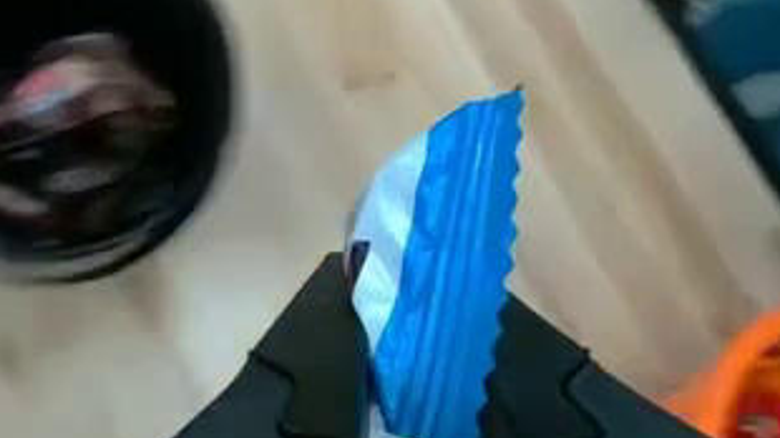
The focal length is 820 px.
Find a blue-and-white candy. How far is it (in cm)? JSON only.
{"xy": [439, 273], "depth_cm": 7.7}
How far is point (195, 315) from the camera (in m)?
0.395
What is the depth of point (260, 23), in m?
0.464
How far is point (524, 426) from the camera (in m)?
0.063
